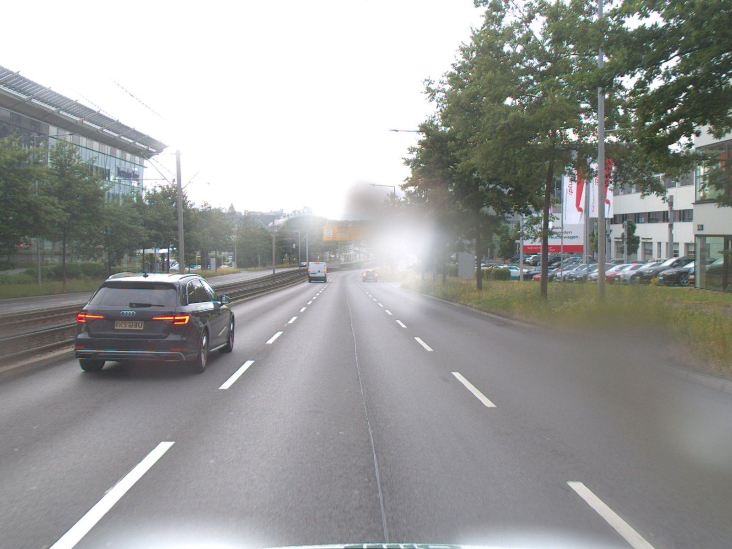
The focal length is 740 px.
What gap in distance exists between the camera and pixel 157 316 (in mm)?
9400

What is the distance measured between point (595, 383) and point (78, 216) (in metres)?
54.6

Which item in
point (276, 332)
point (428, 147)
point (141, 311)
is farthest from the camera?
point (428, 147)

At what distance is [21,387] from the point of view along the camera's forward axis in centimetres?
940

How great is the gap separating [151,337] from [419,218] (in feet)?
133

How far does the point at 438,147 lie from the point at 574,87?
21.9 metres

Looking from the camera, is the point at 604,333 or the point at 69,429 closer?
the point at 69,429

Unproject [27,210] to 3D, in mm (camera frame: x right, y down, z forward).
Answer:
(-22633, -4065, 49320)

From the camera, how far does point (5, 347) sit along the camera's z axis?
15308 mm

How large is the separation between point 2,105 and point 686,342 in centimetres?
7889

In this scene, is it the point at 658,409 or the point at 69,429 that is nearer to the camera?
the point at 69,429

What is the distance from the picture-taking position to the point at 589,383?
10.3 m

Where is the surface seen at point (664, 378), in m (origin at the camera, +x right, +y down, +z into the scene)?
(4.37, 1.44, 10.83)

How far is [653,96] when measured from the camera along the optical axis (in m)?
11.8

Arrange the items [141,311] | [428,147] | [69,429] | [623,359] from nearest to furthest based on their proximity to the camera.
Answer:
[69,429], [141,311], [623,359], [428,147]

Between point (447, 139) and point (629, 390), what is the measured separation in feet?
87.0

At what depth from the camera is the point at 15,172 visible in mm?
47173

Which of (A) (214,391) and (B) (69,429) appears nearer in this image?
(B) (69,429)

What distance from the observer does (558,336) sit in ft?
57.0

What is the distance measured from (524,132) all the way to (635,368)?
42.1 feet

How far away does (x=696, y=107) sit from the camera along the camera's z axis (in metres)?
12.2

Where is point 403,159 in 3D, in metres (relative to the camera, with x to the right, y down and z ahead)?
(1.86, -5.42, 36.53)

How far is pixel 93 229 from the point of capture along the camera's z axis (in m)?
58.8
